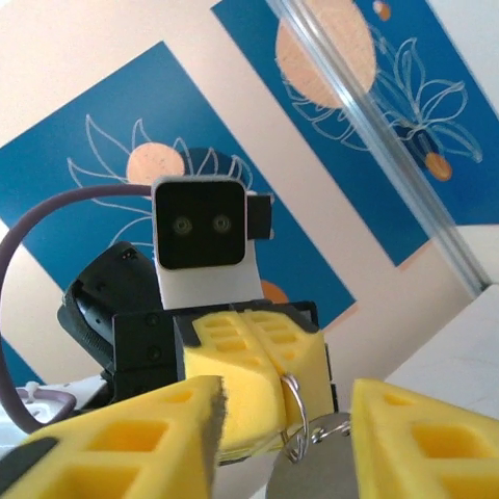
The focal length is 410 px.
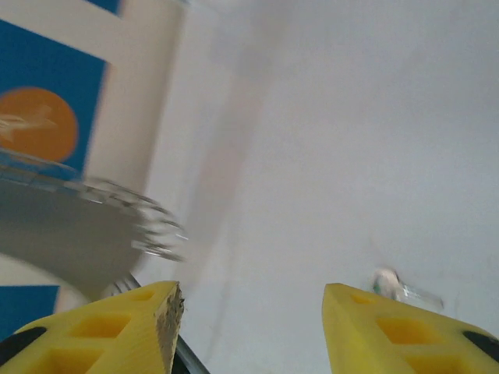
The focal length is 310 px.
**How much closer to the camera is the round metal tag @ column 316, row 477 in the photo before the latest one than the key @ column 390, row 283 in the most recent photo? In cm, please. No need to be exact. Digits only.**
13

